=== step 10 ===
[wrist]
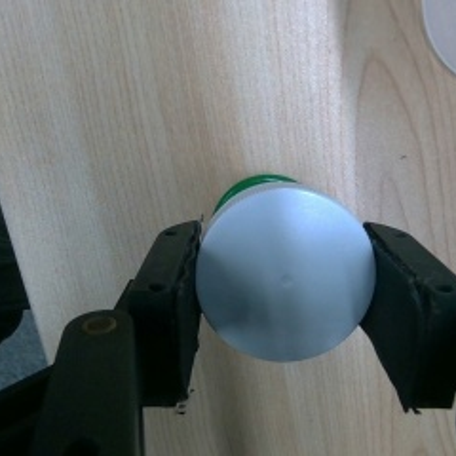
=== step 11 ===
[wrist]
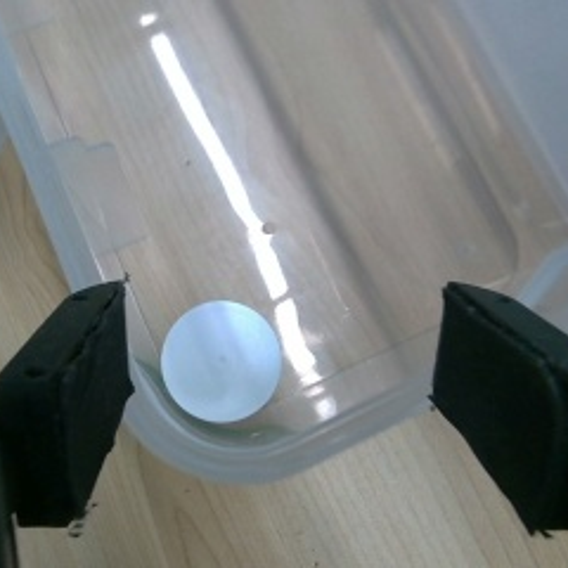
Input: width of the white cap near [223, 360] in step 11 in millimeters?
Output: about 51 mm
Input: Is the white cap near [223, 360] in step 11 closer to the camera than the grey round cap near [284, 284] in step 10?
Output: no
